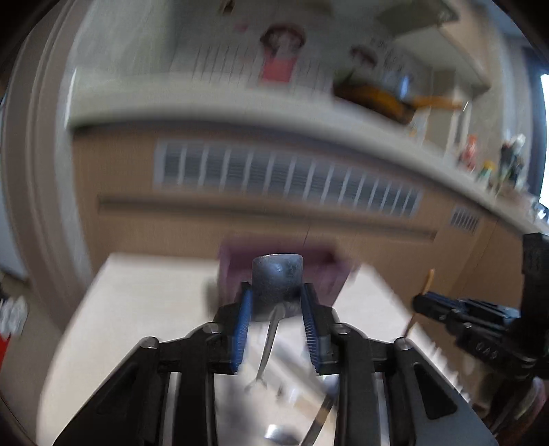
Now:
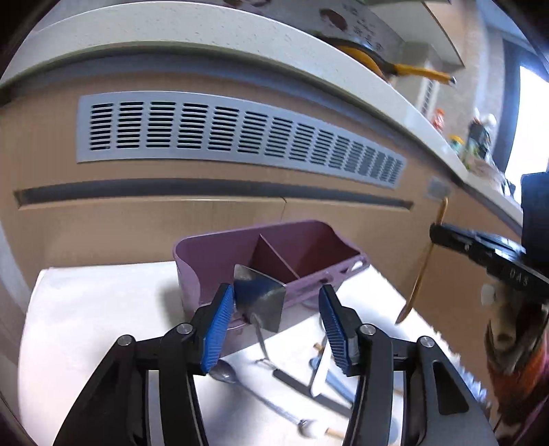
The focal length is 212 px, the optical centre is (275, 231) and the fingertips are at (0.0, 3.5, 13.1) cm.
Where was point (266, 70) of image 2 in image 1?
[291, 134]
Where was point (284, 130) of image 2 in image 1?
[304, 173]
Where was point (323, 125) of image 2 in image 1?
[336, 169]
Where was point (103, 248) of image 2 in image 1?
[165, 246]
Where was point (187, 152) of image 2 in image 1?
[233, 184]
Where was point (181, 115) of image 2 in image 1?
[229, 158]
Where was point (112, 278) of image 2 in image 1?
[169, 270]
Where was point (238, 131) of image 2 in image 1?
[268, 173]
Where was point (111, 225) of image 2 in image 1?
[174, 229]
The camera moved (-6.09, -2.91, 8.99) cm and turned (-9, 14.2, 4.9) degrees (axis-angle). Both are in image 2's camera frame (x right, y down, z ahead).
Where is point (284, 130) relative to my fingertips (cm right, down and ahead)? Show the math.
Match in image 1: (304, 173)
Lens distortion: small
With the camera's turn undone = (304, 173) rotated by (9, -14.2, -4.9) degrees = (244, 135)
Disparity in x = 244 - 284 = -40 px
Pixels from centre = 244 - 275 = -31 px
Depth = (focal length · move right - pixels from centre · move ahead) / disparity = (212 · (-6.09) - (-31) · 8.99) / (-40) = (-1291.08 - (-278.69)) / (-40) = -1012.39 / (-40) = 25.3 cm
Right of the camera ≈ 1.2 cm
Down from the camera ≈ -13.2 cm
From the fingertips = (right, down, depth) - fingertips = (1.2, -13.2, 25.3) - (0.0, 3.5, 13.1) = (1.2, -16.7, 12.2) cm
Would the fingertips close on that exact spot? no
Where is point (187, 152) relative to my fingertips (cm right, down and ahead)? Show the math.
Match in image 1: (233, 184)
Lens distortion: too large to triangulate
Depth by eye ≈ 22.0 cm
Right of the camera ≈ -10.2 cm
Down from the camera ≈ -9.3 cm
From the fingertips = (right, down, depth) - fingertips = (-10.2, -9.3, 22.0) - (0.0, 3.5, 13.1) = (-10.2, -12.8, 8.9) cm
Would the fingertips close on that exact spot? no
